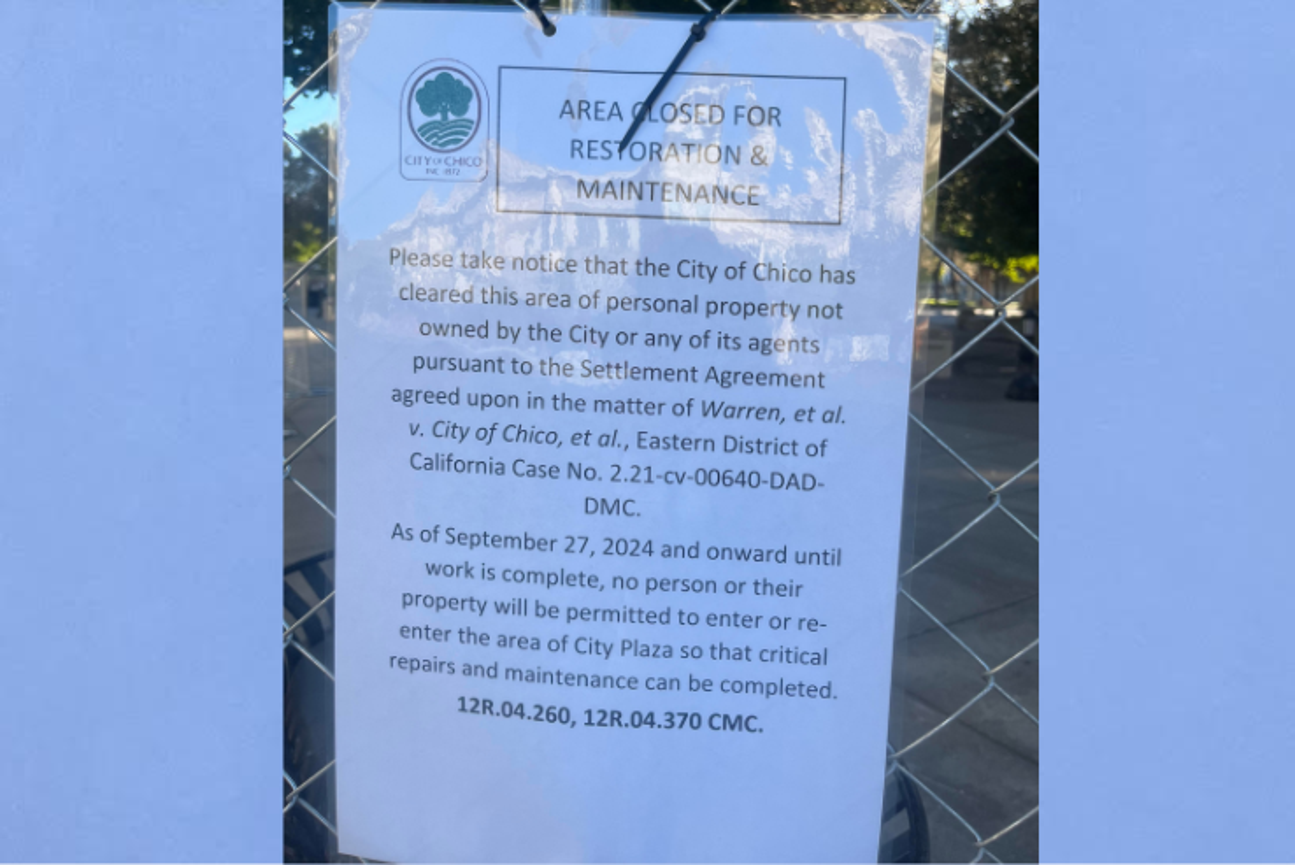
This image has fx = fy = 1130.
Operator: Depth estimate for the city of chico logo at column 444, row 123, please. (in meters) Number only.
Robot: 0.532
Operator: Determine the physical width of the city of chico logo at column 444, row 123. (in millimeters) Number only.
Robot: 40
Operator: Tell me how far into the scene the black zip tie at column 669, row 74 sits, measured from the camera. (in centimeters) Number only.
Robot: 51.8
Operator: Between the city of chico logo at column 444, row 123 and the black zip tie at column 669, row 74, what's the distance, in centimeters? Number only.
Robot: 10.8
